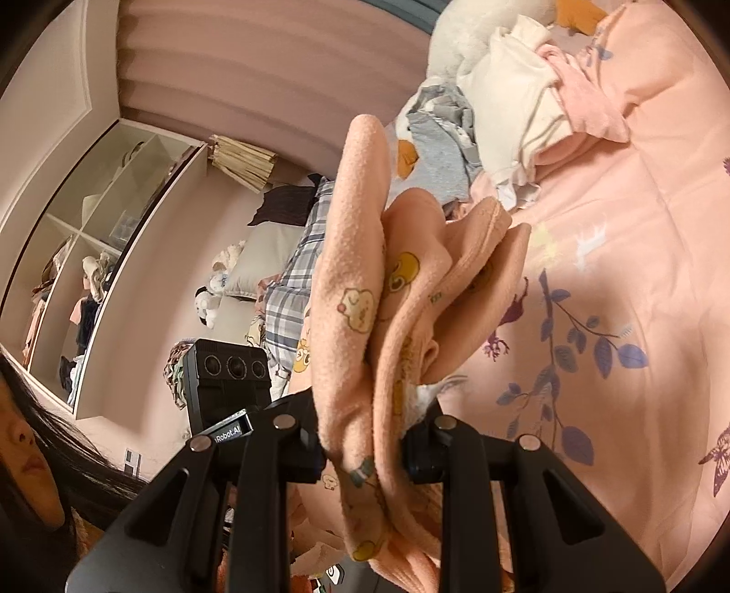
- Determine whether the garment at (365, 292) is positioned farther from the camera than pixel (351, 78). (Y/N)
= N.
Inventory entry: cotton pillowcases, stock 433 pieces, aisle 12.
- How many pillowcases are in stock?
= There are 433 pieces in stock.
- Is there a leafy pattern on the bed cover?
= Yes, the bed cover has a pattern of bluish-purple leaves.
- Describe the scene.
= A black gripper holds up a fuzzy peach cloth item with cartoon prints over a bed with a pink floral cover. Other clothes and a white plush toy lie on the bed, and open shelves with clothes stand to the left. Part of a person with long dark hair shows at the left edge.
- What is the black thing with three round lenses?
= It looks like a camera or sensor module on a robotic device.
